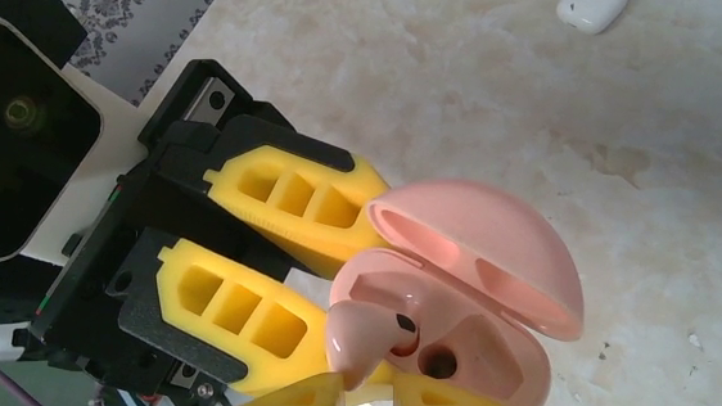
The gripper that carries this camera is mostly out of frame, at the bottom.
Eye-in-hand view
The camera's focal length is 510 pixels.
Wrist camera view: which way, up or down, to aim the gripper at the earbud at pixel x=365, y=332?
A: down
B: up
-> B: up
Could you tell me how far to the left or right the earbud at pixel x=365, y=332 is from the fingers in mm?
-> left: 1 mm
